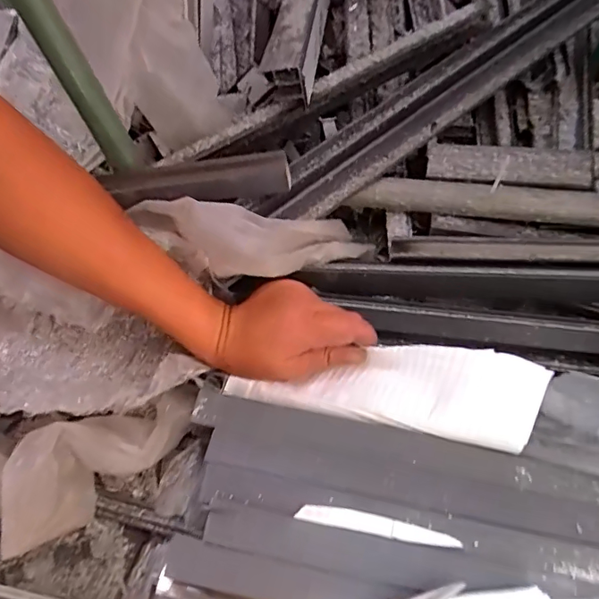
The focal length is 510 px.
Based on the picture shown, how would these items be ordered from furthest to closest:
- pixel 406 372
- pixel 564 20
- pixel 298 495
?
pixel 564 20 > pixel 406 372 > pixel 298 495

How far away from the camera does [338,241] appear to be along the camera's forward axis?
458 millimetres

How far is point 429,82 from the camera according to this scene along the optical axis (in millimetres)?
490

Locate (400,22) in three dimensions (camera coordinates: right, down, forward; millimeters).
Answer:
(114, -309, 614)

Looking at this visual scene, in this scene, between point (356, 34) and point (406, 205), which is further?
point (356, 34)

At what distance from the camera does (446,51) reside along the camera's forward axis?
19.74 inches

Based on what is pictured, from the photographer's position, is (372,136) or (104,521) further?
(372,136)

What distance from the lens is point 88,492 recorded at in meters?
0.386

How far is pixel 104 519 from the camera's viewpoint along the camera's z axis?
0.386 m

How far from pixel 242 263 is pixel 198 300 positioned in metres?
0.045

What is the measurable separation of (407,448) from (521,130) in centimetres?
39.4

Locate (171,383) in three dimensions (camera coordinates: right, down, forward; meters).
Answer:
(-0.099, 0.065, 0.389)

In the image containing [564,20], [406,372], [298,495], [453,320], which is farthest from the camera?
[564,20]

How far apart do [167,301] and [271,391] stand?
103mm

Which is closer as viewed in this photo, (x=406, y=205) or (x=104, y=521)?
(x=104, y=521)

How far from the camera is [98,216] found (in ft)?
1.128

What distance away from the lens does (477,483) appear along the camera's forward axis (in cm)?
32.5

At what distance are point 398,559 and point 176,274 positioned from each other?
0.246 metres

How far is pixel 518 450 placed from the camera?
1.111 feet

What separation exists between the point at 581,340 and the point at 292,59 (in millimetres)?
326

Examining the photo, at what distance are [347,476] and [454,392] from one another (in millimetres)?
97

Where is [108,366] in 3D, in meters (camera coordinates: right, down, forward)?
(-0.157, 0.056, 0.416)

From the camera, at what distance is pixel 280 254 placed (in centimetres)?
41.2
